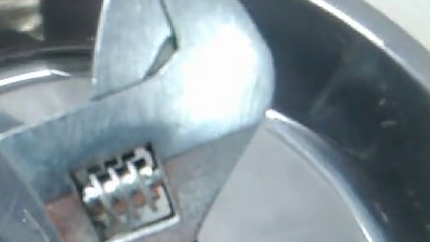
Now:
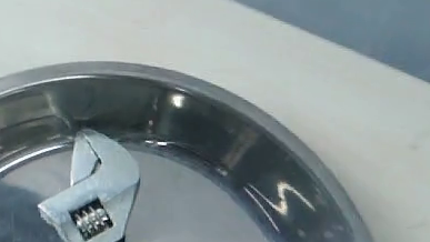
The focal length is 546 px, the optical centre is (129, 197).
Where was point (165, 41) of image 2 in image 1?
out of view
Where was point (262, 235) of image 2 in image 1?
out of view
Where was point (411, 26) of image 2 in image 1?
out of view
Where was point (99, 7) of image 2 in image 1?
out of view
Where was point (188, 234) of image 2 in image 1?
out of view
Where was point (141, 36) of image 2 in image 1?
out of view
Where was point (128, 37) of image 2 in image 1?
out of view
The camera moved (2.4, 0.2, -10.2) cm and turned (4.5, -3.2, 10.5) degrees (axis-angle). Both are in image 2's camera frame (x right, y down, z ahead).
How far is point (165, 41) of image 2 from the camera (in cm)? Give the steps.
Same point in image 1: out of view, so can't triangulate
Estimated depth ≈ 29.3 cm
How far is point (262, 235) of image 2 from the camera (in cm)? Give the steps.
Same point in image 1: out of view, so can't triangulate
Estimated depth ≈ 26.0 cm
